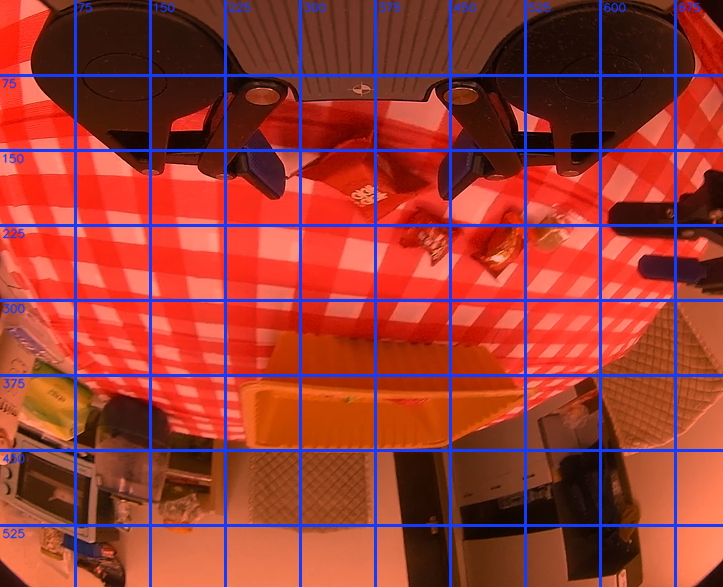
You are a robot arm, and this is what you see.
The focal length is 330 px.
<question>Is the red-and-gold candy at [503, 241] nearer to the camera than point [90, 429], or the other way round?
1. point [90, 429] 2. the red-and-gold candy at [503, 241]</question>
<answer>2</answer>
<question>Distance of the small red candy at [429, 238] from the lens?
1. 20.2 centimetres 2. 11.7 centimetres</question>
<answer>1</answer>
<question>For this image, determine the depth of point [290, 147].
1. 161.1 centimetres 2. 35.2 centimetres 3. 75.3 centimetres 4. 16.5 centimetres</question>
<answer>4</answer>
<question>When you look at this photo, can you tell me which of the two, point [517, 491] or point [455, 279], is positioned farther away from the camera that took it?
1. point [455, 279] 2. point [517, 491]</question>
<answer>2</answer>
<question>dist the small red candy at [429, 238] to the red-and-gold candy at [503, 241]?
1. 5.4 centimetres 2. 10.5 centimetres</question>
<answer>1</answer>
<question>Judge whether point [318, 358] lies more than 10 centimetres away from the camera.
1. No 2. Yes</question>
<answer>2</answer>
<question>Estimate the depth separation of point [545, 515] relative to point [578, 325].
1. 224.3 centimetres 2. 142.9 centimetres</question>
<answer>2</answer>
